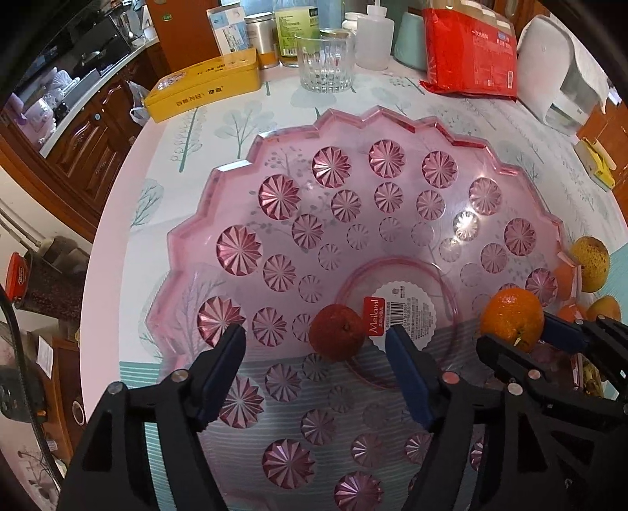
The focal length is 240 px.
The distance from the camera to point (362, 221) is 6.8 inches.
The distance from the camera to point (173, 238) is 4.5 inches.
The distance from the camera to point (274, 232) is 6.0 inches.
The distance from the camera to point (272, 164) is 5.7 inches.
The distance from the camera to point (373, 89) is 10.8 inches.
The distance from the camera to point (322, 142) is 5.9 inches.
